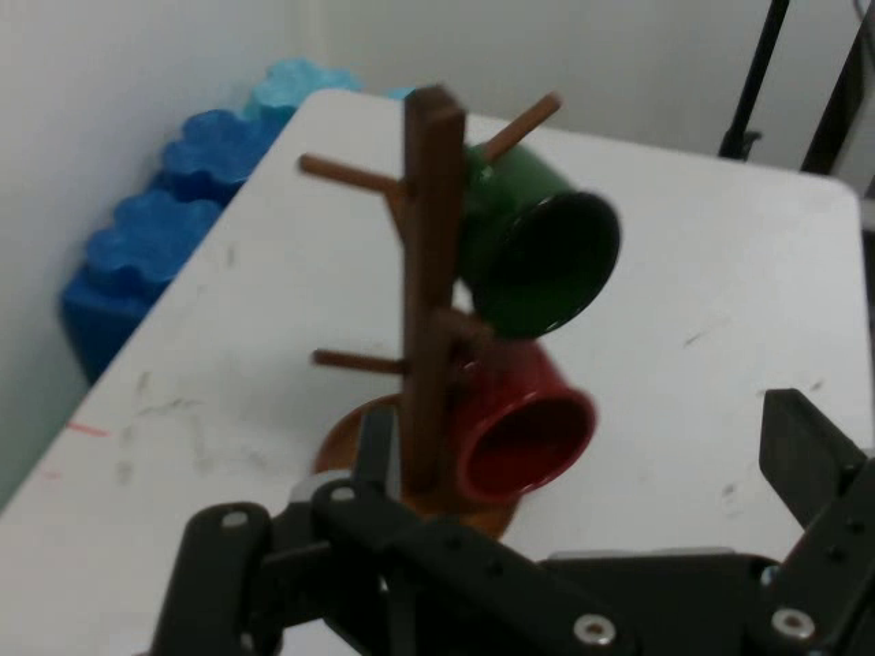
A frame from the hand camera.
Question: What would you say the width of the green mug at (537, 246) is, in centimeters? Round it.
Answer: 9

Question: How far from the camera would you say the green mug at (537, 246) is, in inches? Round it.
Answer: 18

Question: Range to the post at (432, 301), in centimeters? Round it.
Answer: 44

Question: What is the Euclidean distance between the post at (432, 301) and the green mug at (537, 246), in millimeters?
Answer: 68

